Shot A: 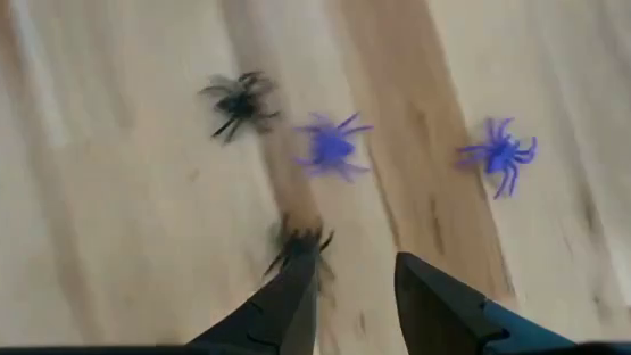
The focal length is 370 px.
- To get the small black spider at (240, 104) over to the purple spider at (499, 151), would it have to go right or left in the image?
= right
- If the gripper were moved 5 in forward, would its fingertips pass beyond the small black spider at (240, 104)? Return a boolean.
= True
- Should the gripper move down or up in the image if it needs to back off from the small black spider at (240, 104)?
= down
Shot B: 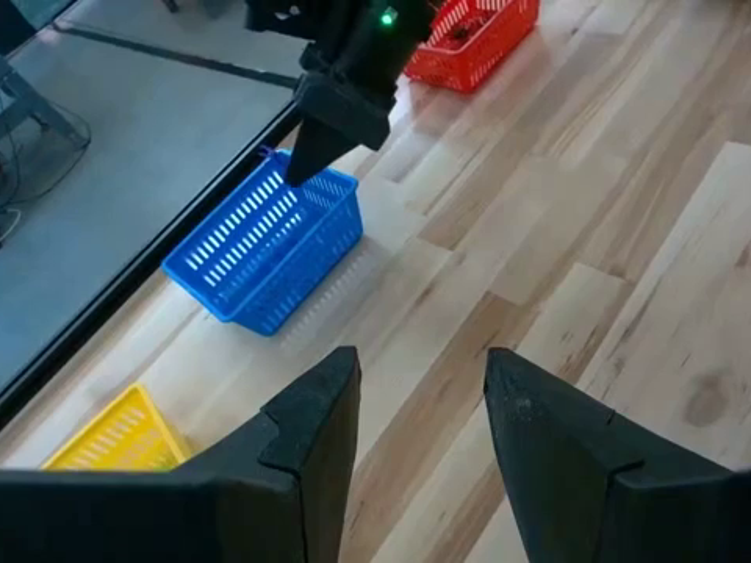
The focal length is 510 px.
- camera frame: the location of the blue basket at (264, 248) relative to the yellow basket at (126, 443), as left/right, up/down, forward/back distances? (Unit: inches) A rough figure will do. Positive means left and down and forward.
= [-3, -6, 4]
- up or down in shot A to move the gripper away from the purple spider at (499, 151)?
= down
